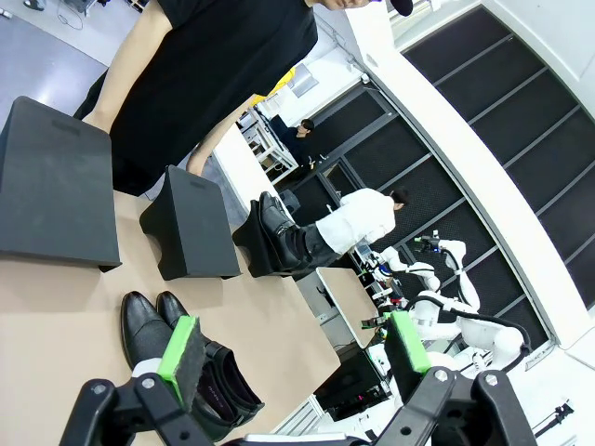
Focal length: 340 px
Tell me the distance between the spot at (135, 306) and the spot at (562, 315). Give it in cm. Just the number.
446.0
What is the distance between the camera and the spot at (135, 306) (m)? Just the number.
0.484
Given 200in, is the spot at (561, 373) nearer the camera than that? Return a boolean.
True
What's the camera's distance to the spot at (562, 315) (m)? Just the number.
3.094
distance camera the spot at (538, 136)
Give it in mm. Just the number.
3472
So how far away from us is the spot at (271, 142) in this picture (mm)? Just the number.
3880
